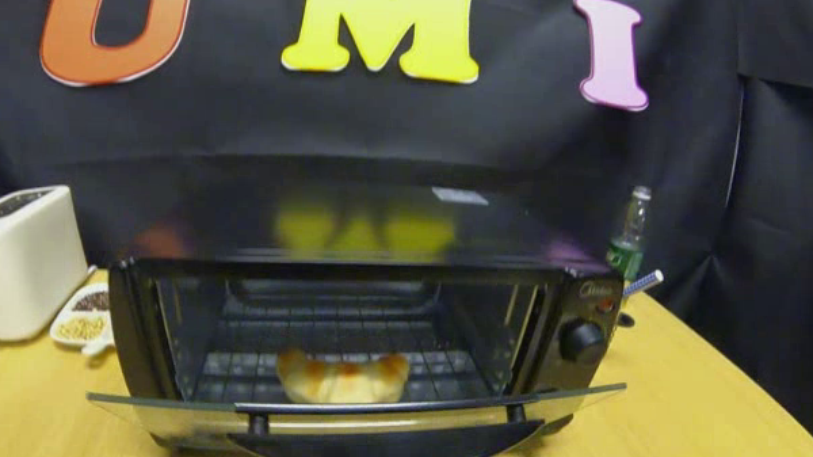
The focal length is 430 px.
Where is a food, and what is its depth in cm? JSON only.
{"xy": [331, 383], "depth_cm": 28.1}
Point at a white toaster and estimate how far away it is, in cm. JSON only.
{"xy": [12, 294], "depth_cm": 33.6}
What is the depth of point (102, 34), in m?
0.464
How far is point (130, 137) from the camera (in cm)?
56.0
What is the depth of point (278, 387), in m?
0.317
